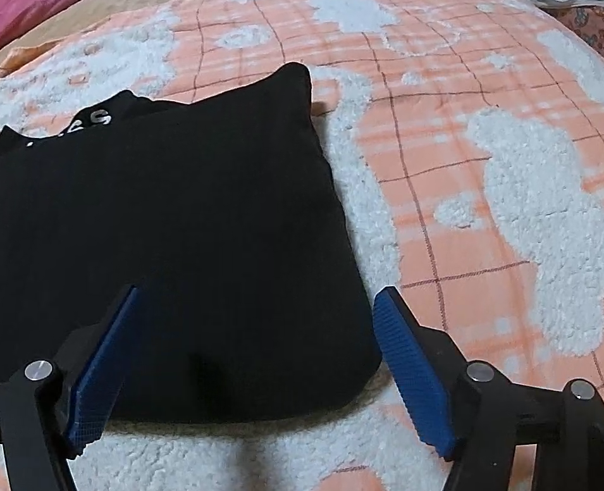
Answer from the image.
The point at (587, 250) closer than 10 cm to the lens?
No
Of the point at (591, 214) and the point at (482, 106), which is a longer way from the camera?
That's the point at (482, 106).
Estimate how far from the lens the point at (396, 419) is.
14.3 cm, roughly.
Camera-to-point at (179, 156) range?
The camera is 22.5 cm from the point at (179, 156).
